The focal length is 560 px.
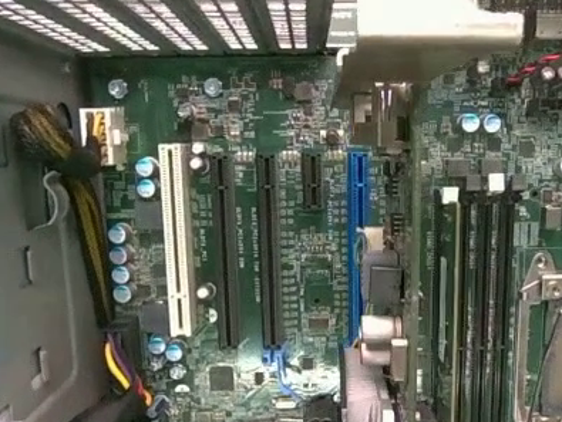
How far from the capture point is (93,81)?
0.848ft

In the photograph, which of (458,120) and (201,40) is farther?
(458,120)

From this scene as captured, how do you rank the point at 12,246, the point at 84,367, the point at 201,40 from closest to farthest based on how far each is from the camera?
the point at 12,246 → the point at 201,40 → the point at 84,367

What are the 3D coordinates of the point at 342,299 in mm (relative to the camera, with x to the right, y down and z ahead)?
(29, 42, 262)

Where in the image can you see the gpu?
(382, 333)

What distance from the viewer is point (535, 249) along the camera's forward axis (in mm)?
255

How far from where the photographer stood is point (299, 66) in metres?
0.254

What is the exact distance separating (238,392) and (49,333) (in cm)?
9.3

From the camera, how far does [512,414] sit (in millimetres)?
262

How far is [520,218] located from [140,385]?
183mm

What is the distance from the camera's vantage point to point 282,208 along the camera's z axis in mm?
260

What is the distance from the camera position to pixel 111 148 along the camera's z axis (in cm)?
23.9

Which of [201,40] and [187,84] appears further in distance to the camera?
[187,84]

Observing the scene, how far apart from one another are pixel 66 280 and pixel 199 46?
0.363ft

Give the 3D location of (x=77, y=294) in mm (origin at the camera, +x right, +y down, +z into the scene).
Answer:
(-87, 36, 247)

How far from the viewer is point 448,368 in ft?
0.851

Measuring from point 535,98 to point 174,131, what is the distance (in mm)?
162

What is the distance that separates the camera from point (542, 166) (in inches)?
9.88
